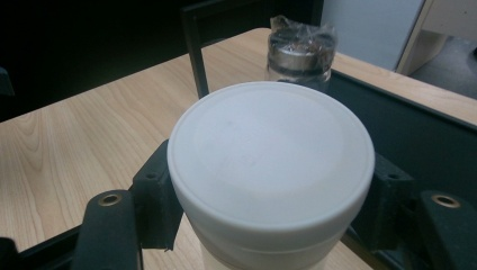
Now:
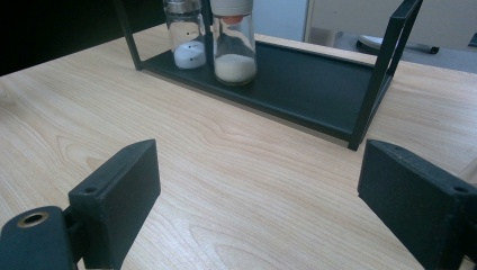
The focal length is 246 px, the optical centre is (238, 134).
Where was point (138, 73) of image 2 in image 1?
hidden
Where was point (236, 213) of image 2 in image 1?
out of view
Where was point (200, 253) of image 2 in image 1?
out of view
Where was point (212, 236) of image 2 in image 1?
out of view
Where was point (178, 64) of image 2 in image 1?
hidden
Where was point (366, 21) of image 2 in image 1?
out of view
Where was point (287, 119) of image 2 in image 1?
out of view
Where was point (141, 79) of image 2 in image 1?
hidden
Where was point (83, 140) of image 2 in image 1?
out of view
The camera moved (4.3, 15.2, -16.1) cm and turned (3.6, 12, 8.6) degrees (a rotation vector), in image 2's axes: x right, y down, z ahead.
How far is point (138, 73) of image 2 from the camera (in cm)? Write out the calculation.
In image 1: hidden, so can't triangulate
Depth by eye: about 45.6 cm
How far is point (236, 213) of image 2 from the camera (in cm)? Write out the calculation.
In image 1: out of view, so can't triangulate
Depth by eye: about 22.6 cm
